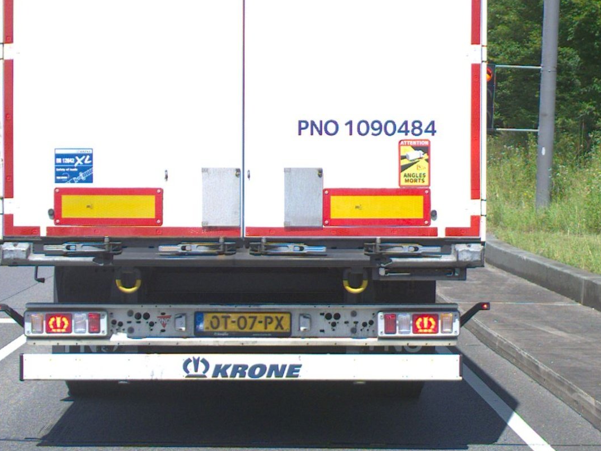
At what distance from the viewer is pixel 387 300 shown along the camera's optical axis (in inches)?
490

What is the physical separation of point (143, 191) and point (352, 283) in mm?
2004

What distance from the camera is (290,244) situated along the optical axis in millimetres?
10035

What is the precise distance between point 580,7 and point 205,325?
28050 mm

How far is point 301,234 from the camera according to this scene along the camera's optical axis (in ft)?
34.1

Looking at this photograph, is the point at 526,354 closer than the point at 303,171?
No

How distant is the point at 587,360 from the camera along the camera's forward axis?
14845 millimetres

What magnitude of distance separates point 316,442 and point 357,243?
1318 mm

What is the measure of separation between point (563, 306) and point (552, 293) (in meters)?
1.89

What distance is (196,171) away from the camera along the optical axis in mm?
10507

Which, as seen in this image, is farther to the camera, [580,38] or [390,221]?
[580,38]

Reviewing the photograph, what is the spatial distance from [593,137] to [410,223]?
2939 centimetres

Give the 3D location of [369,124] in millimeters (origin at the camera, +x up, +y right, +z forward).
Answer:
(538, 371, 10412)

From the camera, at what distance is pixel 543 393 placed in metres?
13.7

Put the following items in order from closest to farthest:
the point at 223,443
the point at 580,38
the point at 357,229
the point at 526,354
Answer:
the point at 357,229
the point at 223,443
the point at 526,354
the point at 580,38

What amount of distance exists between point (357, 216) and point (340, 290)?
2.03 meters

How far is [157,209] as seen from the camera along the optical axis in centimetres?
1001

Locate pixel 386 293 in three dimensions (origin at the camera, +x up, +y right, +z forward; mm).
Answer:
(-434, 555, 12436)

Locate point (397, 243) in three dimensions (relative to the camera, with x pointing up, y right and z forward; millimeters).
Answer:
(-96, 502, 10038)

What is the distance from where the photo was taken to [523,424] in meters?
11.9

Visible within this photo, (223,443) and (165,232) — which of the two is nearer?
(165,232)

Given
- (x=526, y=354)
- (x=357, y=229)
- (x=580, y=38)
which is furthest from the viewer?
(x=580, y=38)

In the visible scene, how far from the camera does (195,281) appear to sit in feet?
39.2
